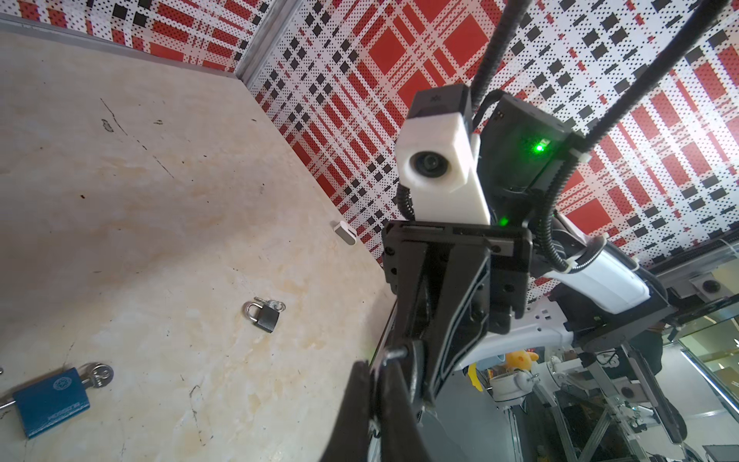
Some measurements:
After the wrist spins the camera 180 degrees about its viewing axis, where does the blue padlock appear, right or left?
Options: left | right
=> right
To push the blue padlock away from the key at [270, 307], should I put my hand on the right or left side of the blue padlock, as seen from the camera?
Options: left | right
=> right
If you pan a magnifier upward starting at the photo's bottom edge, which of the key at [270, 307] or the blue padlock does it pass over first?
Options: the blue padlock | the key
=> the blue padlock
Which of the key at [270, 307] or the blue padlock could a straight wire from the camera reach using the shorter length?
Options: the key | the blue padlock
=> the blue padlock
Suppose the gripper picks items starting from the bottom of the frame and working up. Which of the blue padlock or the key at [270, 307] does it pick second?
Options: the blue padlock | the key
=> the key
